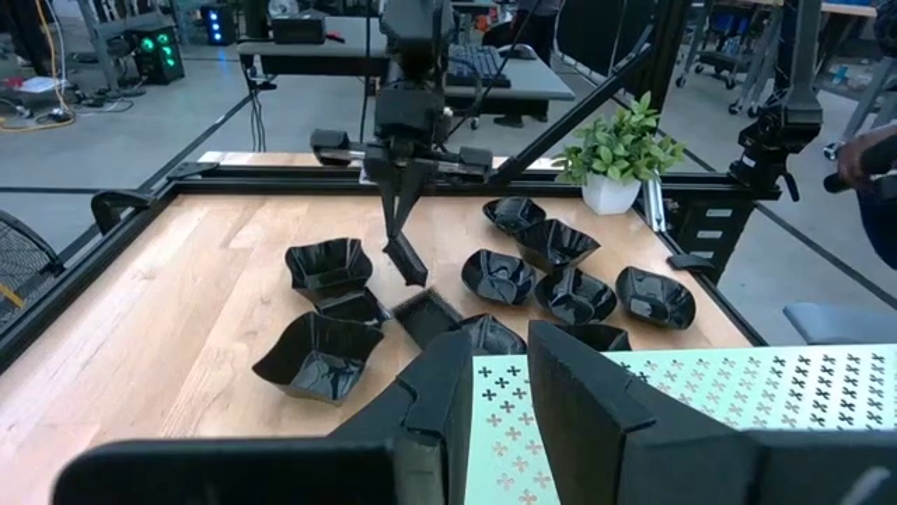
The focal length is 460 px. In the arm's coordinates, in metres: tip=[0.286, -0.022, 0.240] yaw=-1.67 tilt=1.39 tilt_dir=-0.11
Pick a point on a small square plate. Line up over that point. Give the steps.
Small square plate: at (407, 263)
Going straight down, the gripper lands: below the picture
Gap right in the picture ≈ -0.048 m
Gap up in the picture ≈ 0.305 m
Picture right, in the arm's axes = (cos(yaw), sin(yaw)) = (cos(-1.67), sin(-1.67)) = (-0.099, -0.995)
Picture up, in the arm's axes = (-sin(yaw), cos(yaw)) = (0.995, -0.099)
Move = gap right × picture right + gap up × picture up = -0.048 × (-0.099, -0.995) + 0.305 × (0.995, -0.099) = (0.308, 0.018) m
New position = tip + move = (0.286, -0.022) + (0.308, 0.018) = (0.594, -0.004) m
Distance to move = √(0.308² + 0.018²) = 0.309 m
Already lined up (within 0.02 m)? 0.309 ≥ 0.02, so no
